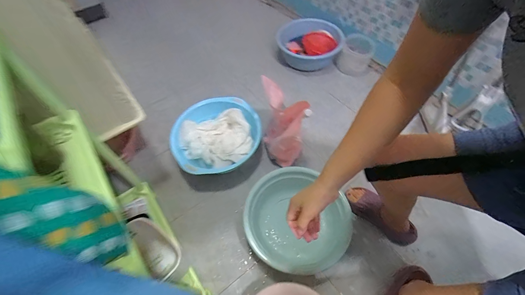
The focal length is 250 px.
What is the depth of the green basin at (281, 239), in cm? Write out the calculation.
Opposite edges: (242, 218), (353, 218)
True size: about 37.7 cm
Size in pixels = 353 - 242 = 111 px
Distance from the camera = focal length * true size / size in pixels = 250 * 37.7 / 111 = 84.9 cm
